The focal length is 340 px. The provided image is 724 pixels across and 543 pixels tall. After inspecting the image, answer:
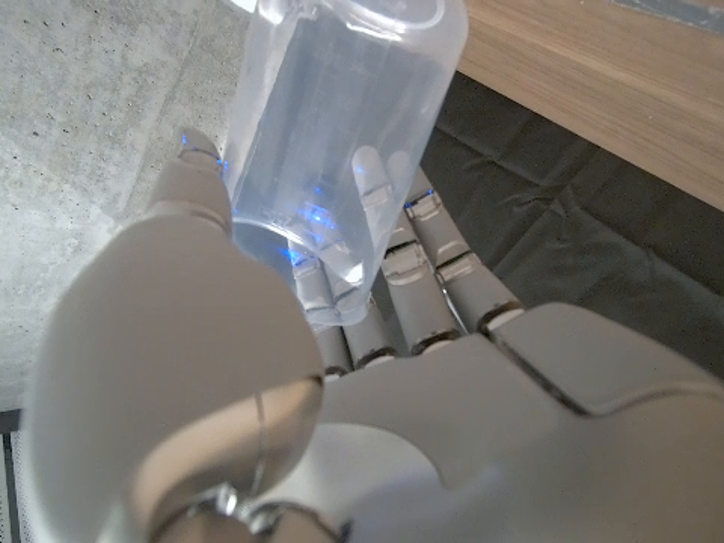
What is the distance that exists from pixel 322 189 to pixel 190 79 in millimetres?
964

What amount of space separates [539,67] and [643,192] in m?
0.196

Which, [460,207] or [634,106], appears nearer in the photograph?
[634,106]

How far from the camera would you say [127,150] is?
844 mm

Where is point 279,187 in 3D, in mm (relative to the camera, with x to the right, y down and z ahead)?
(-28, -26, 111)

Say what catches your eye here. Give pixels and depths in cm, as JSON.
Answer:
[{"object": "cup", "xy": [337, 128], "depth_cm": 10.7}]

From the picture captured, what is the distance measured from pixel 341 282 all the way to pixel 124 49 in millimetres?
936

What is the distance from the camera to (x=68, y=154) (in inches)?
29.96

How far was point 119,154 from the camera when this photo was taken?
0.839m

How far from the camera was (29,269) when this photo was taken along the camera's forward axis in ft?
2.769

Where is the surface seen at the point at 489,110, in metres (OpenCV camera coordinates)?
(0.203, -0.239, 0.576)

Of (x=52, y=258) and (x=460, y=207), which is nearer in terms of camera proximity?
(x=460, y=207)

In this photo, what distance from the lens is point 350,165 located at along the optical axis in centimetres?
11.0

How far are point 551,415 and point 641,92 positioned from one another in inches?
15.60

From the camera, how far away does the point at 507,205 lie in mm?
543

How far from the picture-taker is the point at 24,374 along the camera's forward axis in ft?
3.342

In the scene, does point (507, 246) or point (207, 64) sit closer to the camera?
point (507, 246)

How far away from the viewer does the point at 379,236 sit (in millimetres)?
112
